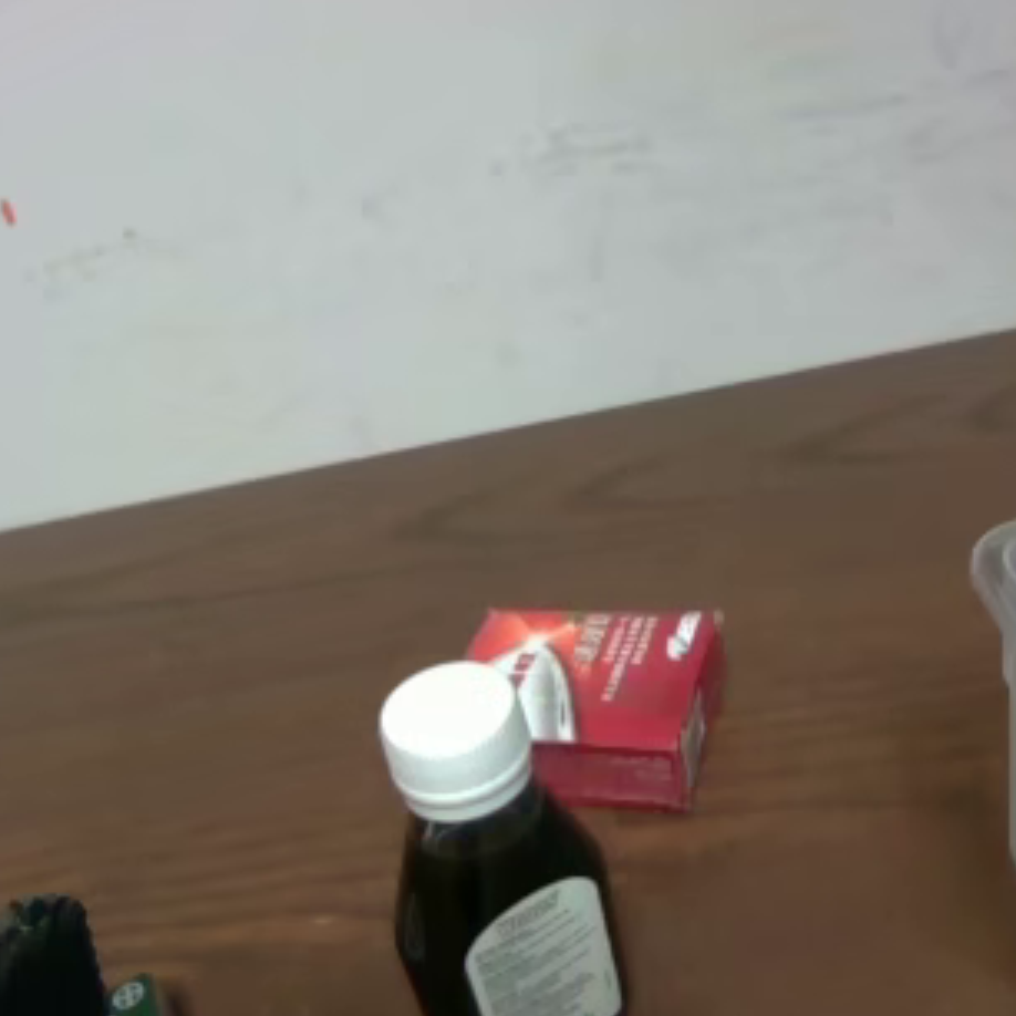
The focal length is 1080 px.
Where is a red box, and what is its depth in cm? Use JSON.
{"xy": [615, 672], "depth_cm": 35.0}
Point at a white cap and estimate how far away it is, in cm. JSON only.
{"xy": [453, 715], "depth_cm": 22.1}
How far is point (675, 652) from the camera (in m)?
0.35
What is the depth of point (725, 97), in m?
0.53
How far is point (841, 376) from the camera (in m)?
0.60
